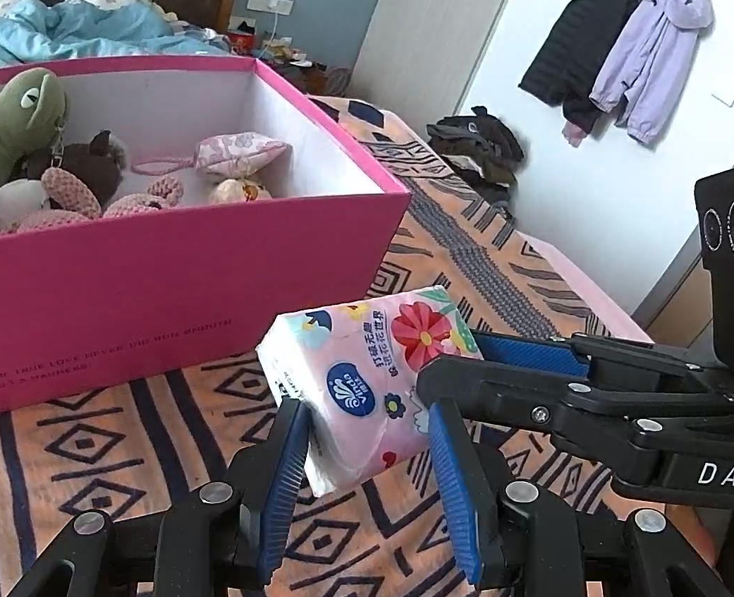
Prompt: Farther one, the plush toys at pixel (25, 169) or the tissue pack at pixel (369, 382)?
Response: The plush toys, I'd say.

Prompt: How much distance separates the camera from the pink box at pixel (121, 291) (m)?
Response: Looks like 0.166 meters.

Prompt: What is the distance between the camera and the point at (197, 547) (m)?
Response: Roughly 0.061 meters.

